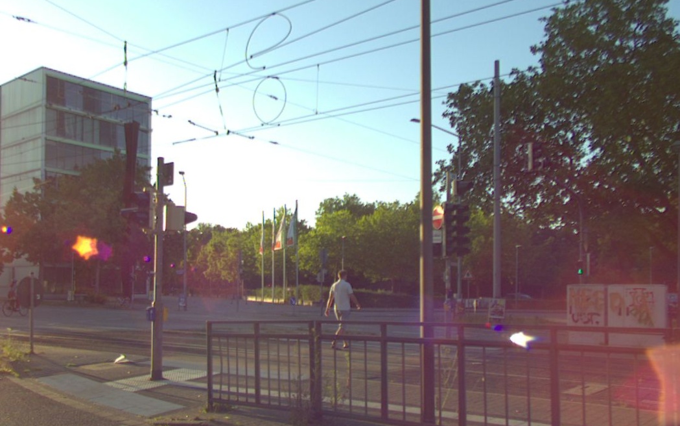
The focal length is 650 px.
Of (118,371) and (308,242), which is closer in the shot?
(118,371)

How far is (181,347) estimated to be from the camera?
46.3 ft

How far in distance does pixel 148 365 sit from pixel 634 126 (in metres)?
29.3

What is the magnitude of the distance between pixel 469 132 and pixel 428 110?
34.0 meters

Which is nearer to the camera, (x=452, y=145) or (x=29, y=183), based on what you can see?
(x=452, y=145)

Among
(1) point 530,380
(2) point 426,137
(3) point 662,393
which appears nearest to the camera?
(2) point 426,137

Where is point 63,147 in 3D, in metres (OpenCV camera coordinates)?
(-32.67, -7.69, 73.59)

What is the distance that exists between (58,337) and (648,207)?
29.6 meters

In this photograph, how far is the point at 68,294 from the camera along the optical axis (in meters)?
72.4

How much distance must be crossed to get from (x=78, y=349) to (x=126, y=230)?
44588 millimetres

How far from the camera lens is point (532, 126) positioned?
118 ft

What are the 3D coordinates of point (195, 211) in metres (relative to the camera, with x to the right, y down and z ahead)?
(-2.23, -0.03, 9.82)

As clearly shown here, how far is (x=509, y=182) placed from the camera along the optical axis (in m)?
36.3

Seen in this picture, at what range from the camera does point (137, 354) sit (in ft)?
38.2

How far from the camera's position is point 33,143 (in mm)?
71787

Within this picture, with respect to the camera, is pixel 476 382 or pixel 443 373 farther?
pixel 443 373

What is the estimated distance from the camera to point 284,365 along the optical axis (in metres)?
10.5

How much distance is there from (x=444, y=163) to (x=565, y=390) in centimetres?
3136

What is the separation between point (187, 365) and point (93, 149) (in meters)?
72.9

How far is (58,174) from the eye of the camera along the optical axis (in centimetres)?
7237

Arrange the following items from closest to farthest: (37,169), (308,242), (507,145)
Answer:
(507,145), (37,169), (308,242)

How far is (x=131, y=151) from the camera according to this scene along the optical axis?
64.8 meters

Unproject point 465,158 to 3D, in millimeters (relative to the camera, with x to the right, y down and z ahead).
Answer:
(6863, -2933, 38390)
